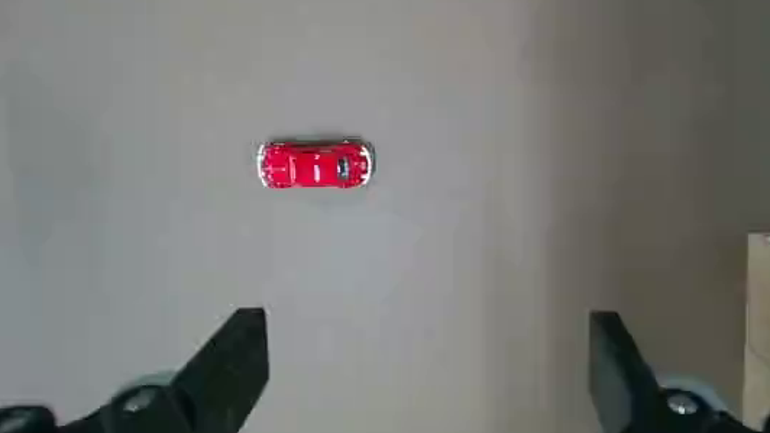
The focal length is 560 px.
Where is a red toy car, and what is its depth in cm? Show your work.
Position in the image: (287, 165)
Endpoints: (258, 164), (372, 164)
Size in the image = 372 - 258 = 114 px
Physical size ≈ 11.7 cm
Distance from the camera = focal length · physical size / size in the image = 560 · 11.7 / 114 = 57.5 cm
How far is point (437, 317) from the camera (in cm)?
61.2
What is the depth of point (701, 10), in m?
0.55
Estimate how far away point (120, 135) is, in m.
0.58
